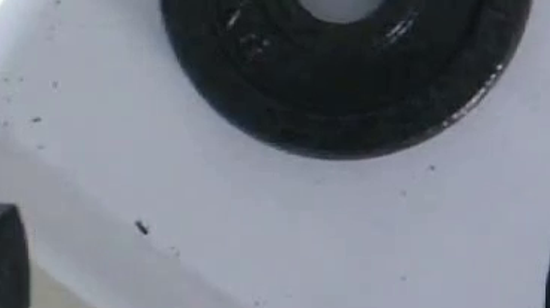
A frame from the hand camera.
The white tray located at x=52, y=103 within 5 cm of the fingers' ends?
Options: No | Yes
No
